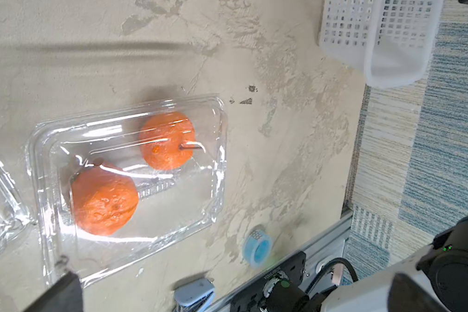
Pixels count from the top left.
Pushed sideways the long way to the frame's border, which border does the orange near (105, 192) hit, right or left?
A: left
B: right
B
If a crop mistakenly cut the part of the white basket near (380, 9) out of the photo, which half was kept, right or left?
A: left
B: right
A
If you read the photo like a line of Hebrew text, does the white basket near (380, 9) come before or after the middle?
A: before
B: after
A
